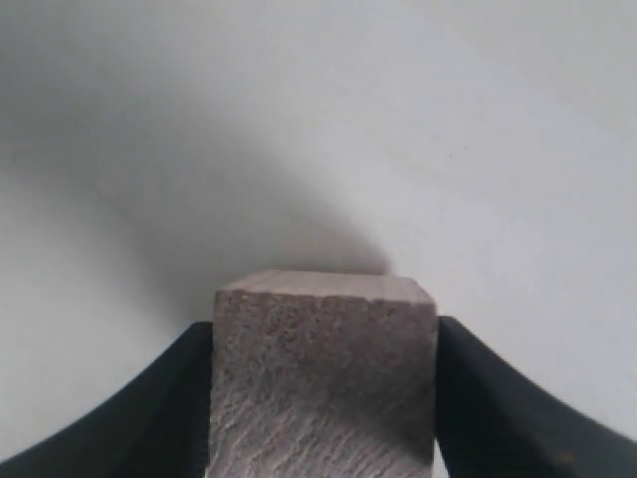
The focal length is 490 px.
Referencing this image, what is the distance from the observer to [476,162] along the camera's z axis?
0.526 ft

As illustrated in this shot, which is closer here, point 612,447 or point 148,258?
point 612,447

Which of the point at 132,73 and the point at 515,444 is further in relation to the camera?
the point at 132,73

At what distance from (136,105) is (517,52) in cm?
12.7

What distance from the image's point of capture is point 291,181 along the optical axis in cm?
16.5

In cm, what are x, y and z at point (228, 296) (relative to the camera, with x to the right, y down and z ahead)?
(-1.9, 1.6, 10.4)

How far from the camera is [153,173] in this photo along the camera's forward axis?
16.9 cm

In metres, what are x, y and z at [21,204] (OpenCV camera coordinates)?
(-0.103, -0.005, 0.173)

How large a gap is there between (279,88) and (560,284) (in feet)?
0.368

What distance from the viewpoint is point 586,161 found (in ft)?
0.517

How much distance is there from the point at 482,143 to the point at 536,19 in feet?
0.140

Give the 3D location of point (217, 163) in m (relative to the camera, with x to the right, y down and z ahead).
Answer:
(-0.034, -0.019, 0.167)

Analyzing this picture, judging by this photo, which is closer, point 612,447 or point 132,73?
point 612,447

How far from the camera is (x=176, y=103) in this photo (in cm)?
16.8

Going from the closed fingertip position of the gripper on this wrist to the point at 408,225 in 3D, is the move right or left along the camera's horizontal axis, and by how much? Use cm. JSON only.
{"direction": "right", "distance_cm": 2.9}

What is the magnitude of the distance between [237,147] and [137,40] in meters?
0.050

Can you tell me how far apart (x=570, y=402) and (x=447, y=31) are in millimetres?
126

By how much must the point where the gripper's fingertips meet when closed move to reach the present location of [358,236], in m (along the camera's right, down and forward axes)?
(0.013, -0.028, 0.044)

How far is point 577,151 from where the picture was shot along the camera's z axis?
158 mm

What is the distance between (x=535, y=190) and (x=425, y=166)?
3.6 centimetres

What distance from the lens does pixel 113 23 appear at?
16.9cm

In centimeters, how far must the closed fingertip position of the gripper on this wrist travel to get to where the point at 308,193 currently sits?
6.2

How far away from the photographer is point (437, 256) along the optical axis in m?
0.162

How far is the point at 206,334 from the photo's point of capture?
0.107 meters

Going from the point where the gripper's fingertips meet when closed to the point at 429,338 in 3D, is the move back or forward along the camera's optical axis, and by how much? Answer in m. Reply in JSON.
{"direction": "back", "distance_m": 0.019}
